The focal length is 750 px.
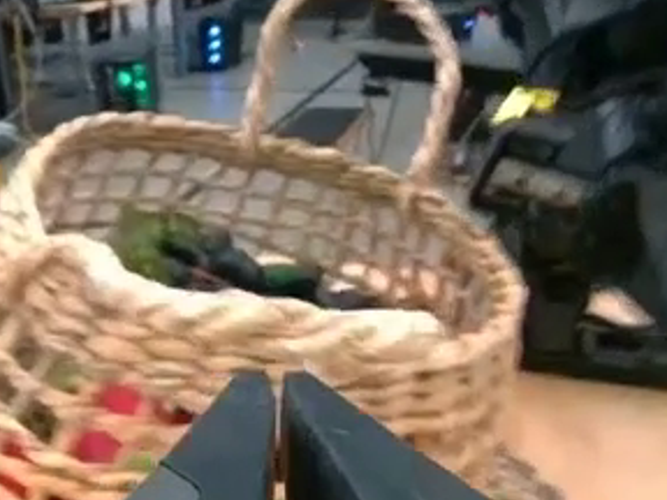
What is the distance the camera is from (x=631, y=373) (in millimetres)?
624

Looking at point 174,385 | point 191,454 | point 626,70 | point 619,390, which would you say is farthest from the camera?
point 619,390

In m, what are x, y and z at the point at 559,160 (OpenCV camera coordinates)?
(0.111, -0.044, 0.406)

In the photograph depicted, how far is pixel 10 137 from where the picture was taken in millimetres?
4131

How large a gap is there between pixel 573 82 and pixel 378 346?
275 mm

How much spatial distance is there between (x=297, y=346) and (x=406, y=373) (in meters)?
0.042

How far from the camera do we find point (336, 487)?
0.245ft

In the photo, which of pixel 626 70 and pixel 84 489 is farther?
pixel 626 70

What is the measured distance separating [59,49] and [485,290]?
15.328 ft

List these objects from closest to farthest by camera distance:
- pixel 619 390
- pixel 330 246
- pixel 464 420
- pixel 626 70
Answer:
pixel 464 420
pixel 626 70
pixel 330 246
pixel 619 390

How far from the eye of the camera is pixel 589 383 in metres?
0.629

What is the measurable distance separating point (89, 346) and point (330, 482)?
0.214m

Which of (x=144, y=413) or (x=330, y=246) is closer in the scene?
(x=144, y=413)

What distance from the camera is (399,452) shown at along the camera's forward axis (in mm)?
80

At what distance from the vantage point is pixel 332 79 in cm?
532.3

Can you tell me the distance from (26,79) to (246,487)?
480.3 centimetres

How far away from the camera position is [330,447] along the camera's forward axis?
0.079 metres

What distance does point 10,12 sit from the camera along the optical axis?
13.814 feet

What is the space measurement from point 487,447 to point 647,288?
0.358ft

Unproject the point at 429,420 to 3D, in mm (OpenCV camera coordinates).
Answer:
(34, 63, 285)

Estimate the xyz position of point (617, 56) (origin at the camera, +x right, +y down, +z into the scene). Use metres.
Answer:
(0.152, -0.106, 0.450)

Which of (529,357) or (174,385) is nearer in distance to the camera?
(174,385)

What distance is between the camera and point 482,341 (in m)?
0.301
